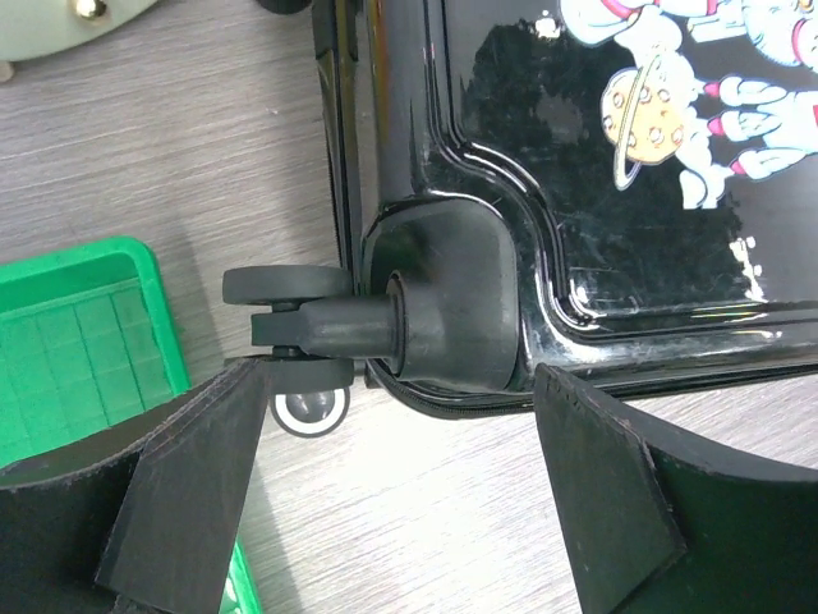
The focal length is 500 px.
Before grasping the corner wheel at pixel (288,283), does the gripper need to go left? Yes.
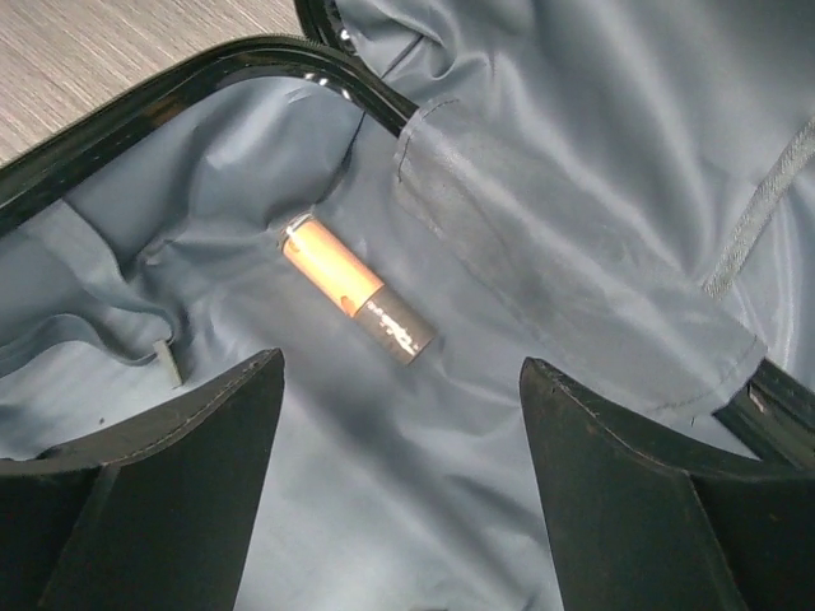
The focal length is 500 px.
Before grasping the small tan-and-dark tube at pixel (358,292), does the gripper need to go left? Yes.
